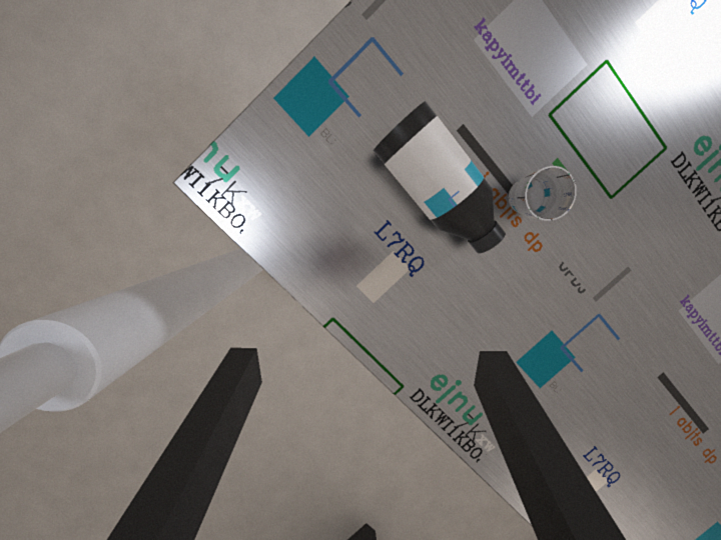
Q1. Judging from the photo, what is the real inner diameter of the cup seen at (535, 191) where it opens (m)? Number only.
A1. 0.044

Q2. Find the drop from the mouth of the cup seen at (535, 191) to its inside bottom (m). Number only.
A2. 0.036

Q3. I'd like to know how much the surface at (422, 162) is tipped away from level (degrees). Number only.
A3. 23

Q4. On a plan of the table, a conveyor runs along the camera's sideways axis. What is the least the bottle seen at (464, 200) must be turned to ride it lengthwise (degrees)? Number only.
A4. 48

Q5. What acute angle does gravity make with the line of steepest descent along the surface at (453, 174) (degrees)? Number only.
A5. 87

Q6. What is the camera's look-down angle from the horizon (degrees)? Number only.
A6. 79

